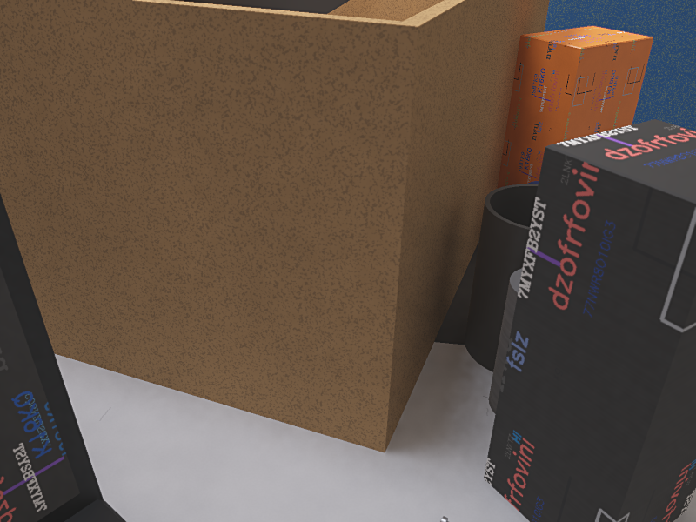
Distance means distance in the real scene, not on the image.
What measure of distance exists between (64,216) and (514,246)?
9.89 inches

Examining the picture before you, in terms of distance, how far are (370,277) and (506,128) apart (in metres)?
0.34

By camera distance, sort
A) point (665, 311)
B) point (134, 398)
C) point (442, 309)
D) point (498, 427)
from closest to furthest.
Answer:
point (665, 311)
point (498, 427)
point (134, 398)
point (442, 309)

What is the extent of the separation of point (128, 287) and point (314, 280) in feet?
0.39

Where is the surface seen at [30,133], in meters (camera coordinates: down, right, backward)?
(-0.066, -0.165, -0.336)

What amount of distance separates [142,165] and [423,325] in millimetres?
182

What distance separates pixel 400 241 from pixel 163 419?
18.1 centimetres

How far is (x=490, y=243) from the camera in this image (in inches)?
14.99

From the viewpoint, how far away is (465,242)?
1.605 feet

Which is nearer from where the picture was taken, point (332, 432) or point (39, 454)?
point (39, 454)

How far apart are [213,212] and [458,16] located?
0.15 meters

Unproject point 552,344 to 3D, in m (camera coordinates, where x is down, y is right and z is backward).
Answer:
(0.035, 0.086, -0.270)

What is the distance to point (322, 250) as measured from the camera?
0.30m

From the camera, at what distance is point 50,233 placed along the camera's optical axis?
36.5 cm

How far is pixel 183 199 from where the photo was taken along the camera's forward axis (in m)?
0.32

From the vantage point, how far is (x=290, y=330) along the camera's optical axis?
0.33 metres

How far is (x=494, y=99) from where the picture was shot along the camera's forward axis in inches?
18.96

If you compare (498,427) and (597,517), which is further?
(498,427)

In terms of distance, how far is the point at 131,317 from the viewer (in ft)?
1.22

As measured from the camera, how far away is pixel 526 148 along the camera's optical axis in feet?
1.87

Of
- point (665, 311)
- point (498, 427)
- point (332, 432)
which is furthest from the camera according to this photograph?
point (332, 432)

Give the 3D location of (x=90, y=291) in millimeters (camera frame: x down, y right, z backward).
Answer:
(17, -150, -375)

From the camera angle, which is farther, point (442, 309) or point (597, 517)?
point (442, 309)
